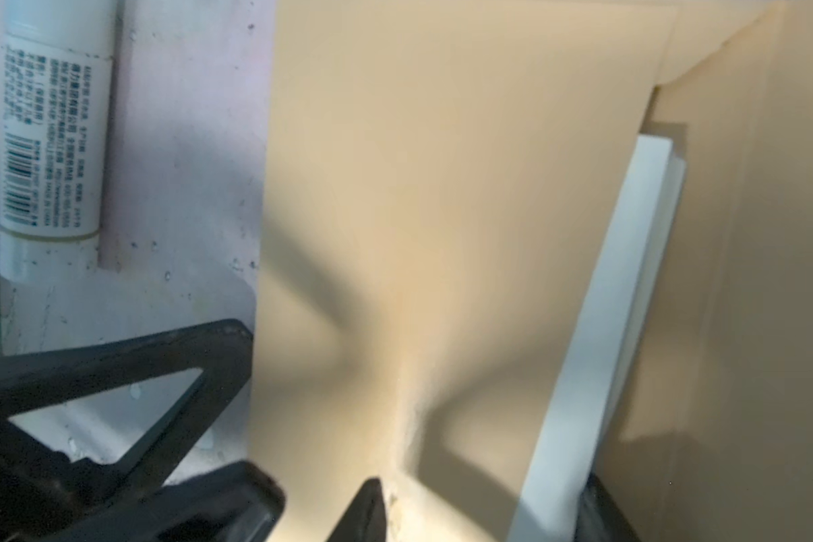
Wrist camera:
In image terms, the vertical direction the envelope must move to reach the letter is down.
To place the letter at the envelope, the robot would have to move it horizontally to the left in the image.
